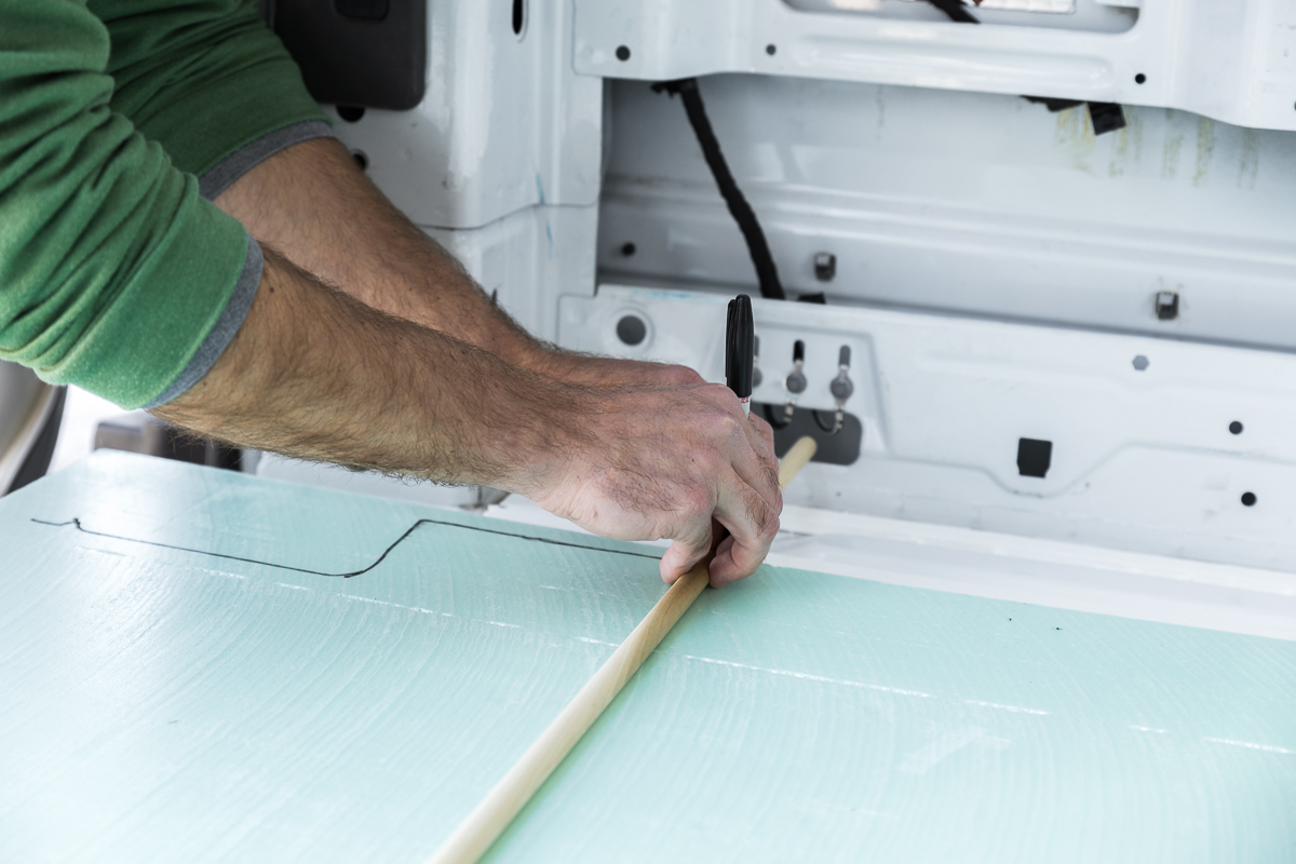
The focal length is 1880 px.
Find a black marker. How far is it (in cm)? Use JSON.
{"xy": [740, 350], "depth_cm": 109.3}
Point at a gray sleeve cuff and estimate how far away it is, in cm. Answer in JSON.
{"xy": [220, 326], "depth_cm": 91.1}
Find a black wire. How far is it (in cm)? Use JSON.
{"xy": [727, 184], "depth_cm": 141.4}
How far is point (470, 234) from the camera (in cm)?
128.1
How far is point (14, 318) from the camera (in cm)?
87.3
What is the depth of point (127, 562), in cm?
106.9
